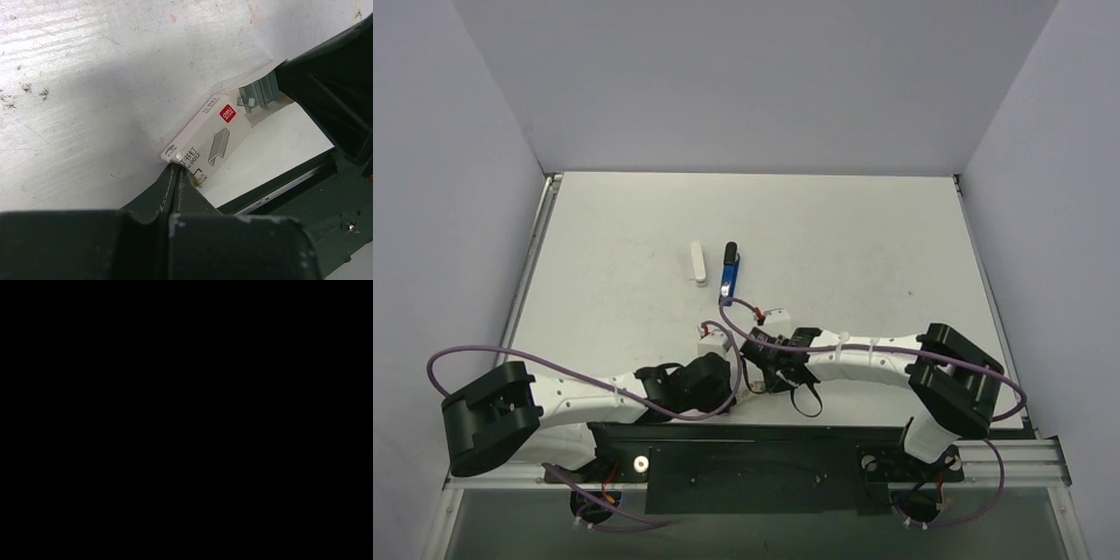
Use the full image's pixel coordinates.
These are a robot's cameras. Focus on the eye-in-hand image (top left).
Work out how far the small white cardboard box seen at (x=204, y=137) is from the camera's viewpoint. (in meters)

0.135 m

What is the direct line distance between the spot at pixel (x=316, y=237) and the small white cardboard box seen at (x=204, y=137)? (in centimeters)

19.1 cm

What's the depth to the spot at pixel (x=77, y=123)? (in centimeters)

12.3 cm

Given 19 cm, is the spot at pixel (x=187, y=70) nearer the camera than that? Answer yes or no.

yes

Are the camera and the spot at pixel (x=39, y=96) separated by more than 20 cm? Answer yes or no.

no

